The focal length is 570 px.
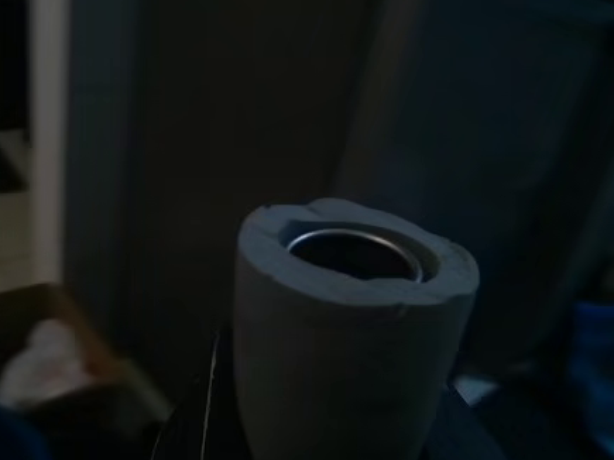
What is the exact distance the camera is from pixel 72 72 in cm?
85.5

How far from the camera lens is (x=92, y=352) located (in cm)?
91.6

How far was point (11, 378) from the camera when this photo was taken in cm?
89.9

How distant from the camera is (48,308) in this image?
1.011 m

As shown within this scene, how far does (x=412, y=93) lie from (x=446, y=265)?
0.540 metres

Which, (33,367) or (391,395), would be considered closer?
(391,395)

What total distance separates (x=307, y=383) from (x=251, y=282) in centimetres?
1.2

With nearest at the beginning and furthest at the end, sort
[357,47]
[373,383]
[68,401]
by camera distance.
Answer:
[373,383] → [357,47] → [68,401]

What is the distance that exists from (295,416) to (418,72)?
552 millimetres

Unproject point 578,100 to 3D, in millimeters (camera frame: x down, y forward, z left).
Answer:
(-202, 921, -419)

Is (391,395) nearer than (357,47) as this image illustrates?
Yes

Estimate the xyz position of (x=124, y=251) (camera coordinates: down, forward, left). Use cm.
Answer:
(4.1, 104.7, 34.0)

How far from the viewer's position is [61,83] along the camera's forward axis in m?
0.855

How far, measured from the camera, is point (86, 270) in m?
1.036

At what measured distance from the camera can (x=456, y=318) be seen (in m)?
0.063

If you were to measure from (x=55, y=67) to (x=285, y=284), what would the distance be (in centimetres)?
92.8

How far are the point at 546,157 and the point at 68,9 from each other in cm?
77.4

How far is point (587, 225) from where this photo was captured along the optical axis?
1159 mm

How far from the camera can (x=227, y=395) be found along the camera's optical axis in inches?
2.78

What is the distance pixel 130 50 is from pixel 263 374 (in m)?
0.932

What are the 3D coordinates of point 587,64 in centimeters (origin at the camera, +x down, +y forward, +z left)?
(-25.2, 89.8, -42.4)

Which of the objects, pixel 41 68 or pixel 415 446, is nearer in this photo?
pixel 415 446

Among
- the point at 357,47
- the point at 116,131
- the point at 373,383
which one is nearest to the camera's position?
the point at 373,383
